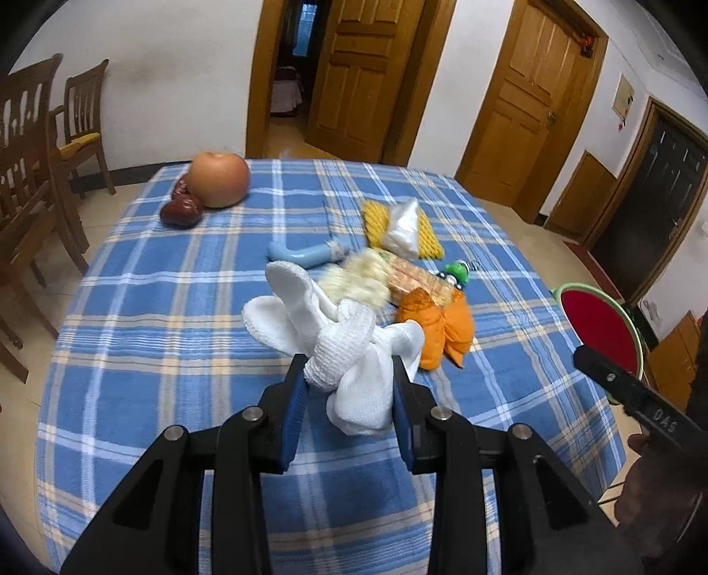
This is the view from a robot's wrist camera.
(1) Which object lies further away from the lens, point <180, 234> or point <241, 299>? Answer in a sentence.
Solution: It's point <180, 234>.
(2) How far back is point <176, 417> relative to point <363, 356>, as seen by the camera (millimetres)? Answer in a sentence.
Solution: It's 28 mm deeper.
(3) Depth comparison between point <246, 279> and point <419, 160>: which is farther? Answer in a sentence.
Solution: That's point <419, 160>.
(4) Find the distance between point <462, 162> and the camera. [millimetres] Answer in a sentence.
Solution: It's about 1553 mm away.
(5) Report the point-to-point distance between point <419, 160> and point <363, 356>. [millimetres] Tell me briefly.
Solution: roughly 1709 mm
